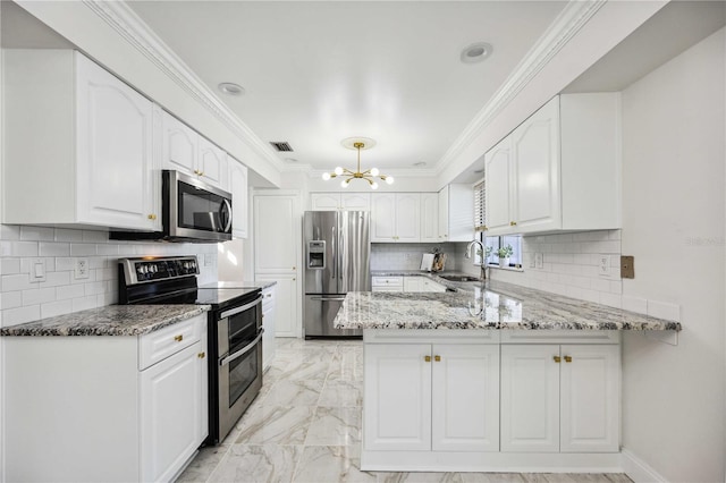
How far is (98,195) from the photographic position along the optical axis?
60.7 inches

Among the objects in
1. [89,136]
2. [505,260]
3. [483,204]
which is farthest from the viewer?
[483,204]

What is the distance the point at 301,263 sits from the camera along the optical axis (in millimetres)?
4551

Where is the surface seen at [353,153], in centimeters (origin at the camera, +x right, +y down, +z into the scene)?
(-12, -112, 408)

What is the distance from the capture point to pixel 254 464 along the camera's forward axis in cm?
189

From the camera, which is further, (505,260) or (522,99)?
(505,260)

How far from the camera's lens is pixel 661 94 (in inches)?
62.1

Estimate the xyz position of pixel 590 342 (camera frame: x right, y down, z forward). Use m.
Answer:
(1.24, 0.55, 1.74)

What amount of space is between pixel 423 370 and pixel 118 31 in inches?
93.6

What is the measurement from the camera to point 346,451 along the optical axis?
199 cm

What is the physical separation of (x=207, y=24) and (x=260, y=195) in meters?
2.94

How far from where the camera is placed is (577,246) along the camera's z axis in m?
2.17

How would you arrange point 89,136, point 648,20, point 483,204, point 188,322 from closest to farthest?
point 648,20 → point 89,136 → point 188,322 → point 483,204

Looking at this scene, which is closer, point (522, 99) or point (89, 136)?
point (89, 136)

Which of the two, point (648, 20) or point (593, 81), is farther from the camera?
point (593, 81)

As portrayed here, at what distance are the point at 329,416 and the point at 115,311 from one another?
5.24 ft

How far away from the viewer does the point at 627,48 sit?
1.43 meters

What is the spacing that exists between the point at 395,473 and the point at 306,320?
9.37 ft

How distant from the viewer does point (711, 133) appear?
135 centimetres

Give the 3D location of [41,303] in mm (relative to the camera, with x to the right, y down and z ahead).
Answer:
(-1582, 304, 1570)

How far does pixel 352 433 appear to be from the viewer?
86.0 inches

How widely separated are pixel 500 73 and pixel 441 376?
2.02 metres

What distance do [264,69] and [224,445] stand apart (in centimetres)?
250
